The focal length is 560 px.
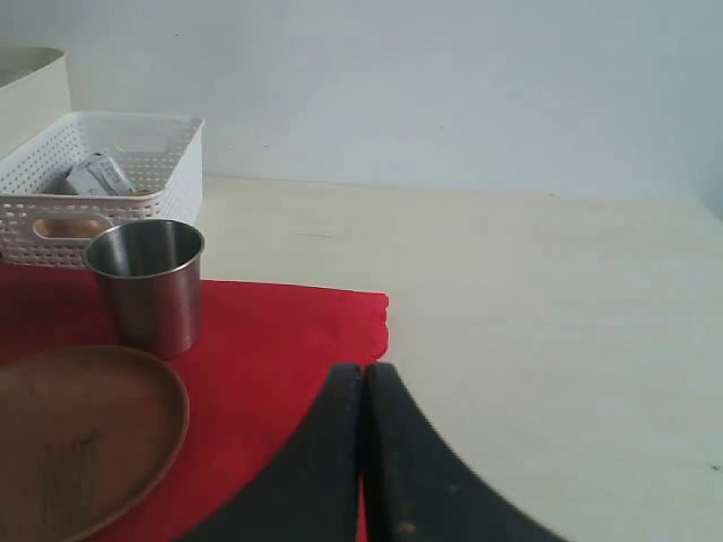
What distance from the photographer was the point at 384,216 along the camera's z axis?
2.051 ft

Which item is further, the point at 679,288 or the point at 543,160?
the point at 543,160

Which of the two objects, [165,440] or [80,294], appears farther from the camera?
[80,294]

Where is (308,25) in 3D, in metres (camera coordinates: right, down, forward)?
(-0.054, -0.238, 0.597)

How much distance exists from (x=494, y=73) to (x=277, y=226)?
29.0 centimetres

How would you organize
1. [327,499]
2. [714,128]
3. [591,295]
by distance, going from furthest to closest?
[714,128]
[591,295]
[327,499]

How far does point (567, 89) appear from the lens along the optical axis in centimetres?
61.8

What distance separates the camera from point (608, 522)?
31.6 cm

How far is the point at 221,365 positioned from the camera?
388mm

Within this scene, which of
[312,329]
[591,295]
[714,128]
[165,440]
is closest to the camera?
[165,440]

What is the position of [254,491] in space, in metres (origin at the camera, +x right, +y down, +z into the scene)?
(-0.013, 0.031, 0.071)

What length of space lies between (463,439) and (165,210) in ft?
0.960

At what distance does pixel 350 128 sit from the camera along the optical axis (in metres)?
0.657

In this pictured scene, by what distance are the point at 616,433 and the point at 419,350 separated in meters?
0.144

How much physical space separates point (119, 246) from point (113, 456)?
14.9 centimetres

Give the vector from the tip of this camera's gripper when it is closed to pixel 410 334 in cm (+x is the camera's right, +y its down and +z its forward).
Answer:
(3.9, 3.6, 32.7)

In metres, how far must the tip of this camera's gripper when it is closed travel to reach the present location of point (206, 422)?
0.255

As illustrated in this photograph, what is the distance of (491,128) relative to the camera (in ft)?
2.126

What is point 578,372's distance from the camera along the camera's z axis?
1.382 feet

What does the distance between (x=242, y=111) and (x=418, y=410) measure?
60.6cm

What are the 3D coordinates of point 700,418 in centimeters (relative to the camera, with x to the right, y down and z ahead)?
(23.4, 11.7, 38.6)

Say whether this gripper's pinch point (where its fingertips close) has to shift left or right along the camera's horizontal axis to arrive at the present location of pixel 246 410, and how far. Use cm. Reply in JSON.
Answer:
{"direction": "left", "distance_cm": 7.4}

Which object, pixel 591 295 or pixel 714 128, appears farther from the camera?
pixel 714 128

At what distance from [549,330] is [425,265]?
131mm

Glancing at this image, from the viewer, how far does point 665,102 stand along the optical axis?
0.620 m

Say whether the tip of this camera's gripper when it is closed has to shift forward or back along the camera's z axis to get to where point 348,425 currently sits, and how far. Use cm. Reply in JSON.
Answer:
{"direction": "back", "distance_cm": 3.1}

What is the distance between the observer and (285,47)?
61.1cm
